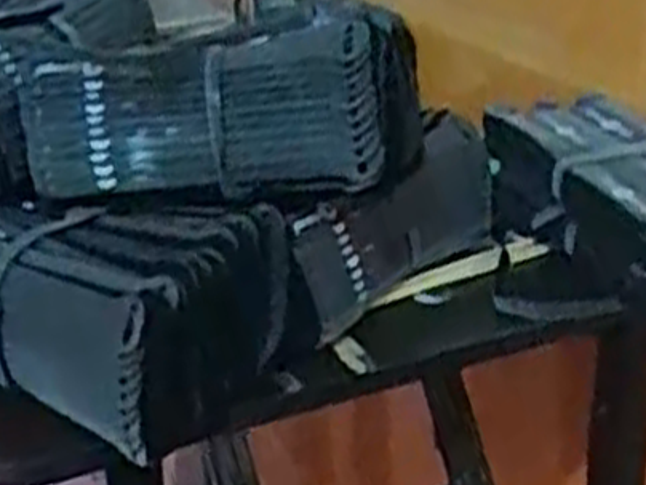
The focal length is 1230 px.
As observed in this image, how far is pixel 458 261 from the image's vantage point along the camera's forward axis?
774 mm

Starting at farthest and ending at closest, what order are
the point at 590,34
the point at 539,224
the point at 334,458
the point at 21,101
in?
the point at 334,458
the point at 590,34
the point at 539,224
the point at 21,101

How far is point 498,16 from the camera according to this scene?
112.6cm

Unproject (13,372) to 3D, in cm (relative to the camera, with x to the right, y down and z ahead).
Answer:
(-15.7, 6.6, 62.5)

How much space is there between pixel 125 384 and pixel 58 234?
109mm

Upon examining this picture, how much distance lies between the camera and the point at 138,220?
0.663 metres

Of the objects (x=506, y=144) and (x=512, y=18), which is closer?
(x=506, y=144)

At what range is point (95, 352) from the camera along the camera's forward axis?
0.595 m

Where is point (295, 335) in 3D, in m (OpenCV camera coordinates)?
(-0.015, 0.050, 0.665)

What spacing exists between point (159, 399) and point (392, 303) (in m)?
0.201

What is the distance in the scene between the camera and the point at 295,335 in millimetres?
665

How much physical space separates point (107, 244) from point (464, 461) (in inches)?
11.81

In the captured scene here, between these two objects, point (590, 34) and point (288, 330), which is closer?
point (288, 330)

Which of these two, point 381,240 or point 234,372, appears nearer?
point 234,372

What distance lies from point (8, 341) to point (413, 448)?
102.4 cm

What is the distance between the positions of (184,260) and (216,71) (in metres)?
0.104

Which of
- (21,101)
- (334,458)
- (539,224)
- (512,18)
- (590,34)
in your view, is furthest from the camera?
(334,458)

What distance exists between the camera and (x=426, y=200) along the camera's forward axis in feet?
2.430

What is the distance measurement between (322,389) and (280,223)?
0.098 m

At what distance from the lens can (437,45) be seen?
3.749 feet

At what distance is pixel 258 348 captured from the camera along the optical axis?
645 mm

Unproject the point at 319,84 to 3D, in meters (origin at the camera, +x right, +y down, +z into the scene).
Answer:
(-0.002, -0.086, 0.663)

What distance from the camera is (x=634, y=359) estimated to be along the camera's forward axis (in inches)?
30.64
